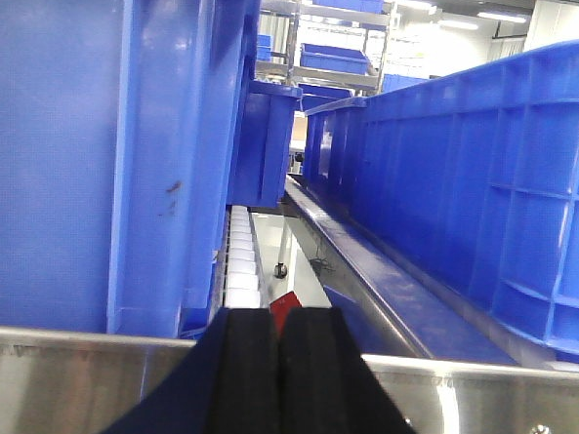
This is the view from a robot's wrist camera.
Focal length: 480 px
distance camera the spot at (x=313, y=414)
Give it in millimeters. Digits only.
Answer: 74
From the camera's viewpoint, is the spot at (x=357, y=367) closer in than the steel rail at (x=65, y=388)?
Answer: Yes
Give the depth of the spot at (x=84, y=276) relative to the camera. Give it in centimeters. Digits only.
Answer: 20.3
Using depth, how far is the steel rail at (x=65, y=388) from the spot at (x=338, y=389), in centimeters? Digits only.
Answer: 15.8
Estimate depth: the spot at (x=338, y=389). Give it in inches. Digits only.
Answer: 3.2
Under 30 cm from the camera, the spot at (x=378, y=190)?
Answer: No
